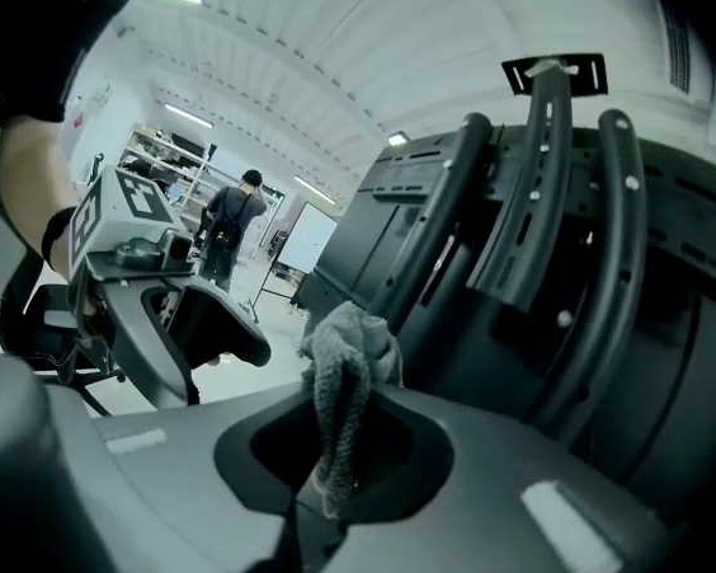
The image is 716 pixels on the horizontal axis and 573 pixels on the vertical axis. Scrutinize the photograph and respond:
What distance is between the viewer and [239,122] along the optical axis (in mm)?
2894

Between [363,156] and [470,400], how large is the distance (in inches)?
135.55

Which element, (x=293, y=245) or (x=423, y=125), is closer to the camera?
(x=423, y=125)

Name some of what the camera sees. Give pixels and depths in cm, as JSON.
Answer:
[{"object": "grey cloth", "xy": [342, 383], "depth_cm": 8.6}]

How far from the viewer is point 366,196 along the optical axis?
2.033 feet

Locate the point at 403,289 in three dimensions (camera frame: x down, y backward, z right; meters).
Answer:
(0.003, -0.237, 0.056)

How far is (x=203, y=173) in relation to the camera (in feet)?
10.649

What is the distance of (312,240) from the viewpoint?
8.678 ft

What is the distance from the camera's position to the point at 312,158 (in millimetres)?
3332

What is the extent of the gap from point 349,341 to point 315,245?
9.002ft

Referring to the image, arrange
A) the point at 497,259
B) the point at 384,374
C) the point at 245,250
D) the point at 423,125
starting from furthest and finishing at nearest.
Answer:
the point at 245,250 → the point at 423,125 → the point at 497,259 → the point at 384,374

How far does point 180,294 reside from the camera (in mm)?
122

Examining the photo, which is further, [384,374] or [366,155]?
[366,155]

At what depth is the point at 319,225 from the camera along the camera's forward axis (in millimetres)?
2621

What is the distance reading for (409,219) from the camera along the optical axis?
1.466 ft

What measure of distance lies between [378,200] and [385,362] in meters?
0.413

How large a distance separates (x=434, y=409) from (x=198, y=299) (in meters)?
0.183

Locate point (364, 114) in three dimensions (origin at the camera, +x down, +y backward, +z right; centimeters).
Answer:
(-205.1, -183.5, 12.5)
